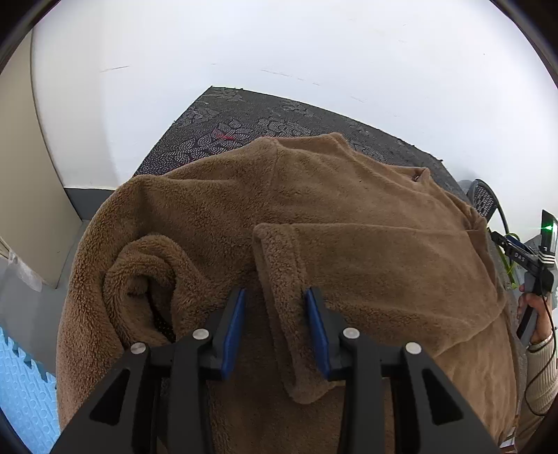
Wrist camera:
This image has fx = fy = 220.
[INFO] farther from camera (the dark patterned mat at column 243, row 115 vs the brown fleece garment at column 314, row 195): the dark patterned mat
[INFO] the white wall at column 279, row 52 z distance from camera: 34.9 cm
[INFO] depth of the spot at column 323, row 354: 7.1 cm
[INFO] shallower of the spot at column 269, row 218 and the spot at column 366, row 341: the spot at column 366, row 341
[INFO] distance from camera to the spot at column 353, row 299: 13.0 cm
